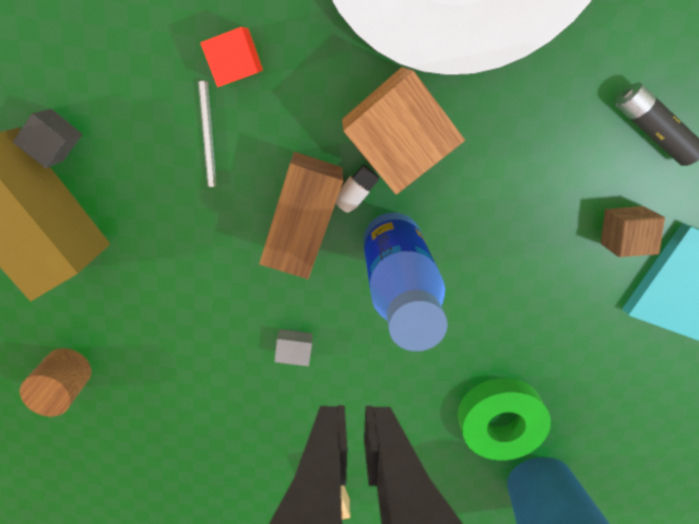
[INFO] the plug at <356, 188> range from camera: 0.349 meters.
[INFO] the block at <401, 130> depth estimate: 0.301 meters.
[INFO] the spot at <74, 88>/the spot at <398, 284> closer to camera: The spot at <398, 284>.
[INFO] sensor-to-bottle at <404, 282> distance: 0.281 meters.
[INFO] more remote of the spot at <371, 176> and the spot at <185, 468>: The spot at <185, 468>.
